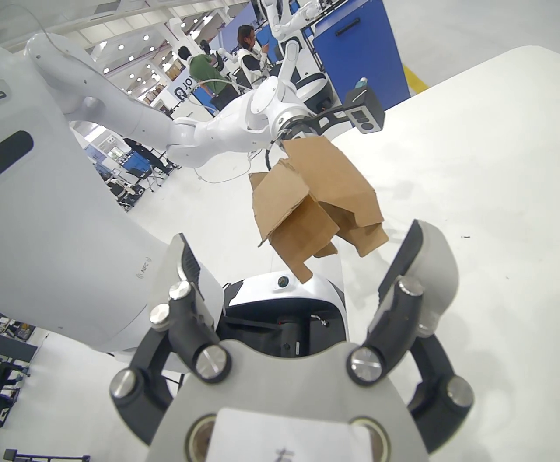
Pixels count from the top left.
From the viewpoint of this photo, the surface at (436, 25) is 231.9 centimeters away.
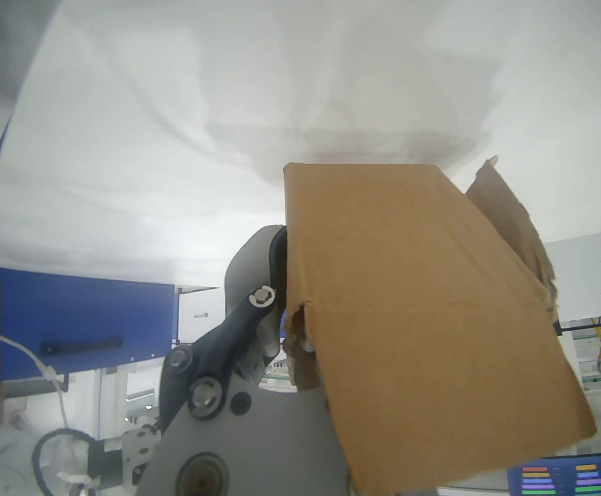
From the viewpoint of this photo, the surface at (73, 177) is 12.9 centimeters away.
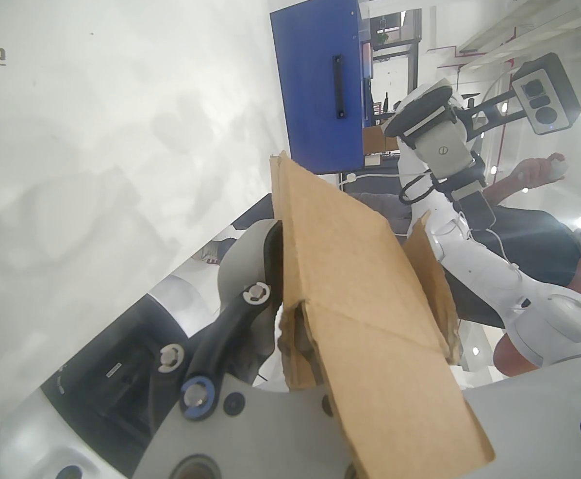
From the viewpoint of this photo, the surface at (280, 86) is 54.8 centimeters away.
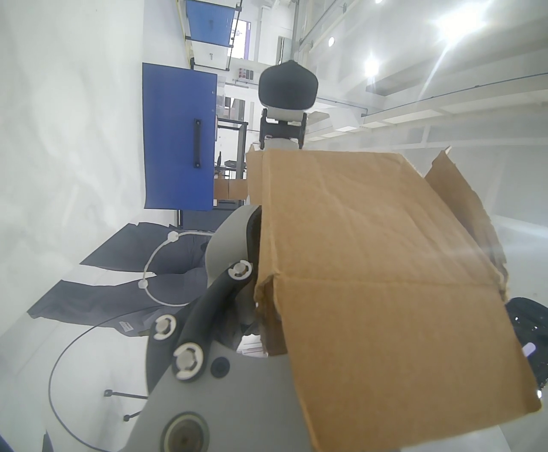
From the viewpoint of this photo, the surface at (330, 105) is 657.3 centimeters away.
